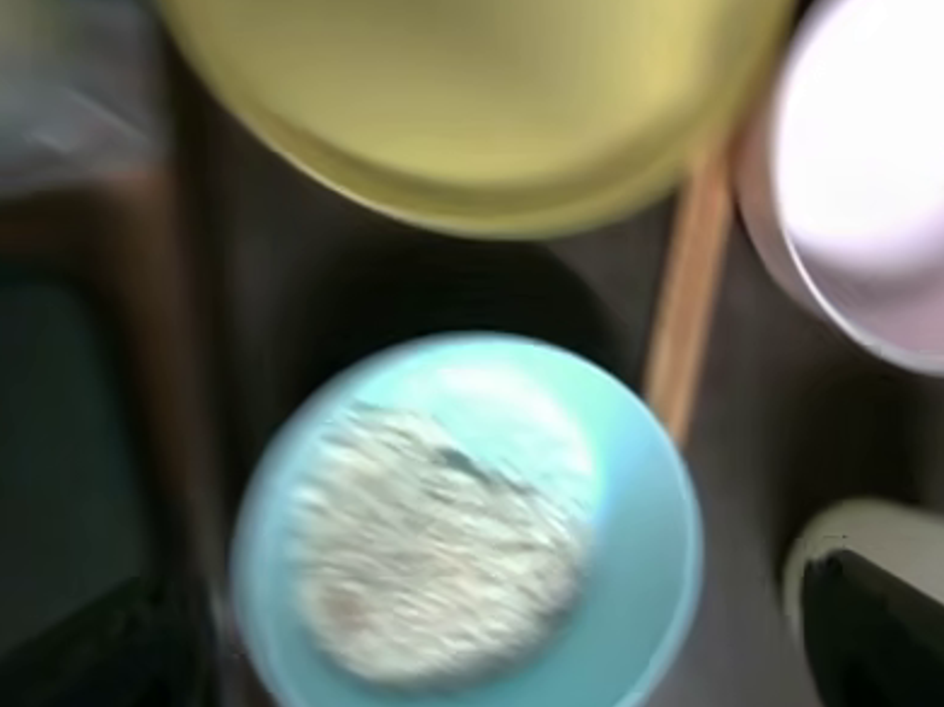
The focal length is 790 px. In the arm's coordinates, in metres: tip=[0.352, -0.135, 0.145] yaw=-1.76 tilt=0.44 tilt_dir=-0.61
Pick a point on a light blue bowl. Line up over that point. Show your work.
Light blue bowl: pixel (568, 693)
Where the gripper would land: (405, 402)
Gap right in the picture ≈ 0.047 m
Gap up in the picture ≈ -0.086 m
Picture right, in the arm's axes = (cos(yaw), sin(yaw)) = (cos(-1.76), sin(-1.76)) = (-0.188, -0.982)
Picture up, in the arm's axes = (-sin(yaw), cos(yaw)) = (0.982, -0.188)
Move = gap right × picture right + gap up × picture up = 0.047 × (-0.188, -0.982) + (-0.086) × (0.982, -0.188) = (-0.093, -0.030) m
Goal = tip + move = (0.352, -0.135) + (-0.093, -0.030) = (0.259, -0.165) m
Distance to move = √((-0.093)² + (-0.030)²) = 0.098 m
Lined up before moving (within 0.02 m)? 0.098 ≥ 0.02, so no
